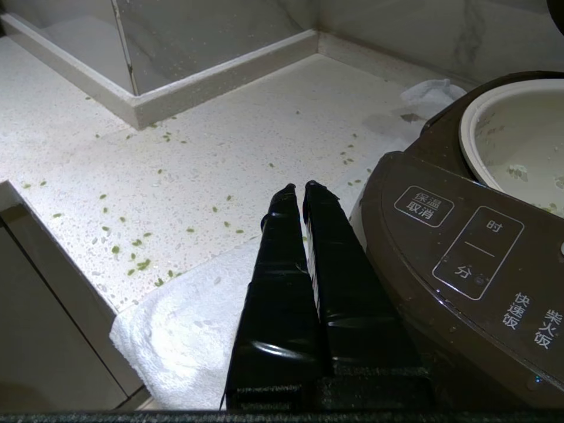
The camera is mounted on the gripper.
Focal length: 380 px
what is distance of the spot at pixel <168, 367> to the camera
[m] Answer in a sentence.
The spot at pixel <168, 367> sits about 0.301 meters away.
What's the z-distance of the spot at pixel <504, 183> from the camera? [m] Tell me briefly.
Maybe 0.355 meters.
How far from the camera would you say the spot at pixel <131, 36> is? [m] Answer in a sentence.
That's 0.483 meters.
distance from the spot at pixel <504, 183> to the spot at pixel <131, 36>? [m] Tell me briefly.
About 0.465 meters, straight-line.
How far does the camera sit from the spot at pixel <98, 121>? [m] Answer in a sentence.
The depth is 0.561 meters.
